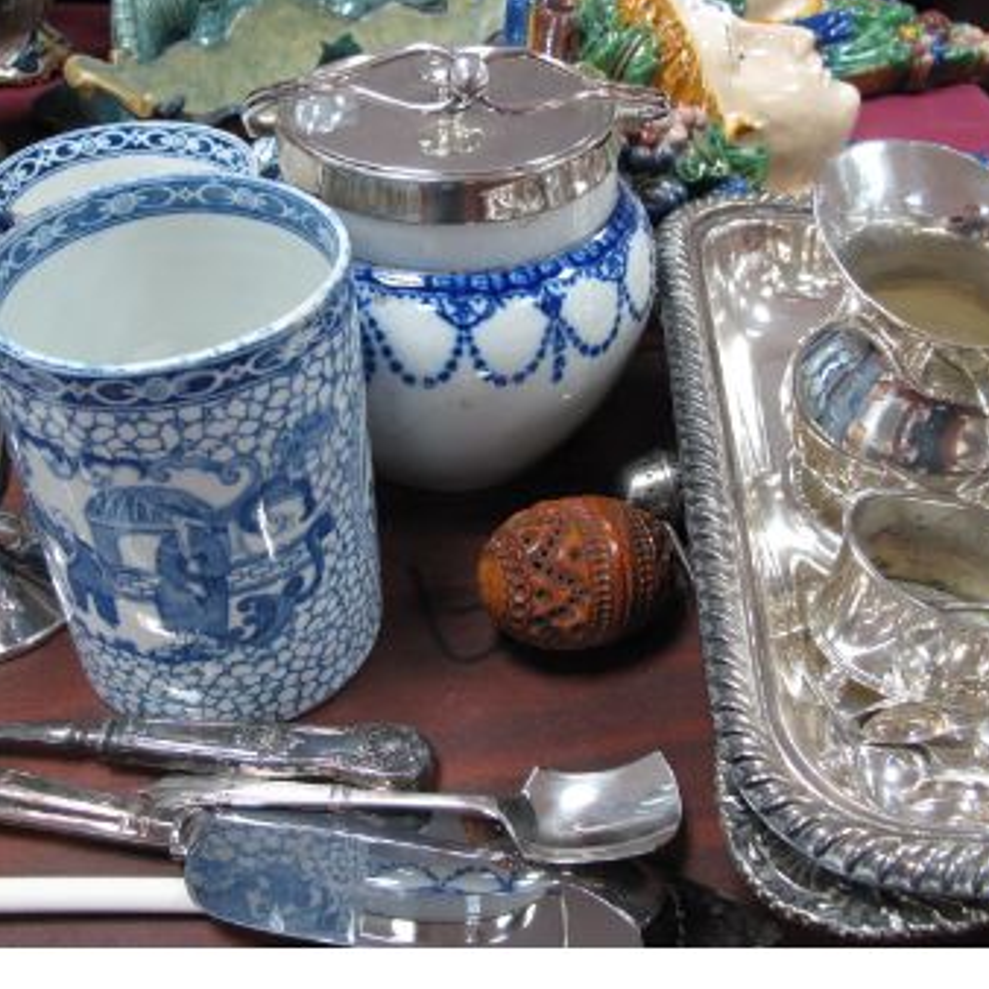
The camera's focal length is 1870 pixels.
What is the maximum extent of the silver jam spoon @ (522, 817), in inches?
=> Based on the photo, the length of the silver jam spoon @ (522, 817) is estimated at 4.9 inches.
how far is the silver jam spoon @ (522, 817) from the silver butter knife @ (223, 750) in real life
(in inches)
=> The vector from the silver butter knife @ (223, 750) to the silver jam spoon @ (522, 817) has a length of 2.9 inches.
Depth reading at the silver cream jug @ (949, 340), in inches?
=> The camera is separated from the silver cream jug @ (949, 340) by 18.8 inches.
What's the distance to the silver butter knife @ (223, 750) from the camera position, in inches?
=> From the viewpoint of this photo, the silver butter knife @ (223, 750) is 17.8 inches away.
